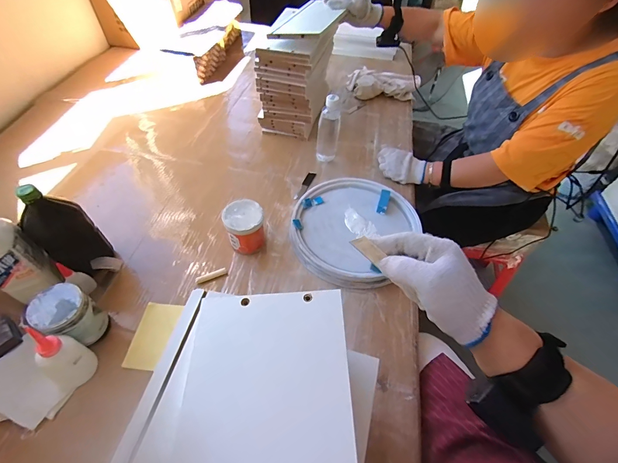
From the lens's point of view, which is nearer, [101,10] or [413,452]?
[413,452]

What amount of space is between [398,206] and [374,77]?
0.68 m

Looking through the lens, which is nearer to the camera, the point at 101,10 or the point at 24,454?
the point at 24,454

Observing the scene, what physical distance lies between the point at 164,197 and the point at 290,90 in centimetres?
45.0

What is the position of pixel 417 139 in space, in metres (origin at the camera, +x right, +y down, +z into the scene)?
(0.424, -0.360, 1.270)

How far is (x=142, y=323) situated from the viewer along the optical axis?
2.072 feet

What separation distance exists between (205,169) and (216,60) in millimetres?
630

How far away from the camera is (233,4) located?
4.633ft

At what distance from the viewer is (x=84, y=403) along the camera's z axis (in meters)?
0.55

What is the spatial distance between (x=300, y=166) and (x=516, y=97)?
585 millimetres

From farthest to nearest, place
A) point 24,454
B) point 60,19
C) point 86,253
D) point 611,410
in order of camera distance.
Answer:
1. point 60,19
2. point 86,253
3. point 24,454
4. point 611,410

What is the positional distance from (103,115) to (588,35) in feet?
4.43

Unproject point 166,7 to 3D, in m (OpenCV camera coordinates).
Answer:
(-0.542, -0.850, 1.233)

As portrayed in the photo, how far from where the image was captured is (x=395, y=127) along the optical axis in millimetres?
1098

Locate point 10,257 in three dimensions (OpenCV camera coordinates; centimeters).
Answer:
(-50.2, 4.4, 54.6)

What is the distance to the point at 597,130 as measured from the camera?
0.74 m

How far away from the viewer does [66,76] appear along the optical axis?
4.089 feet

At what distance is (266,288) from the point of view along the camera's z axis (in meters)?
0.68

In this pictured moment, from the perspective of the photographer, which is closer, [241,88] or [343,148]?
[343,148]

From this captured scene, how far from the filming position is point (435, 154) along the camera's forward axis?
1261 millimetres

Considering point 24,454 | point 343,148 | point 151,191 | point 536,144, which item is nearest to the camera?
point 24,454

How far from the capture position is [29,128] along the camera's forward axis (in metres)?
1.09

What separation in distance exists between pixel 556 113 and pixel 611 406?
2.146 feet
